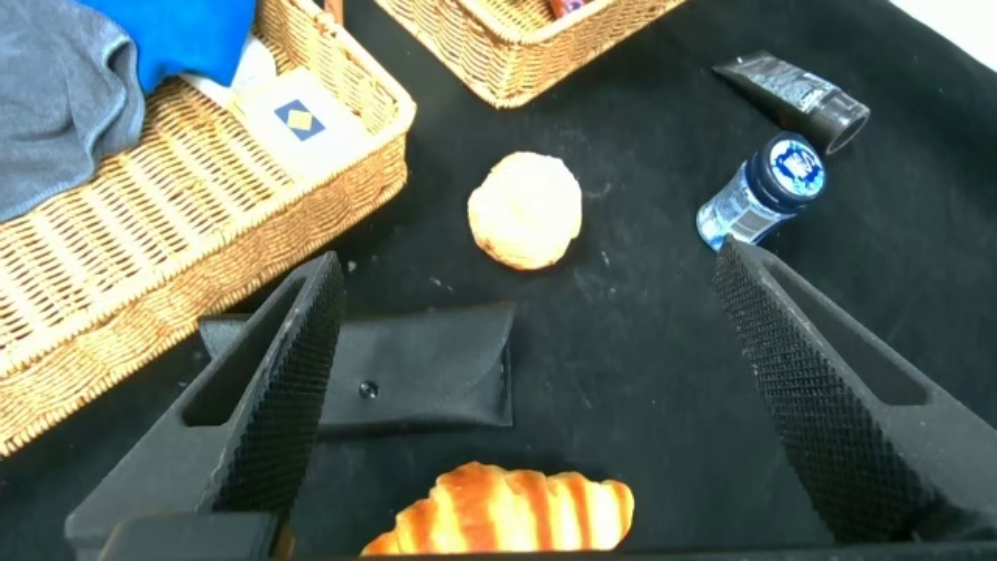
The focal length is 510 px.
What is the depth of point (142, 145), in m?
0.326
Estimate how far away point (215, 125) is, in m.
0.344
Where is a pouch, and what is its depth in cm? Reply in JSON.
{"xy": [421, 362], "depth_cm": 27.4}
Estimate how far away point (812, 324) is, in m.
0.094
